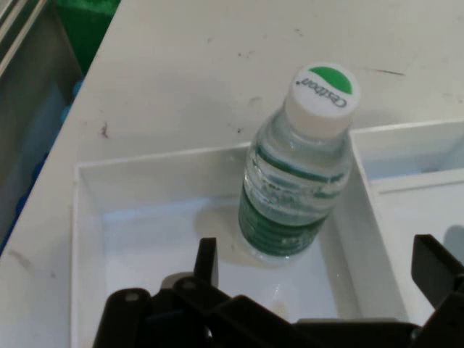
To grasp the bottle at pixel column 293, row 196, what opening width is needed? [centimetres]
roughly 5.9 centimeters
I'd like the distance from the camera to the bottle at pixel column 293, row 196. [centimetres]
roughly 24.2 centimeters
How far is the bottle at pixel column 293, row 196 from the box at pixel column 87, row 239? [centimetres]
roughly 14.4 centimeters
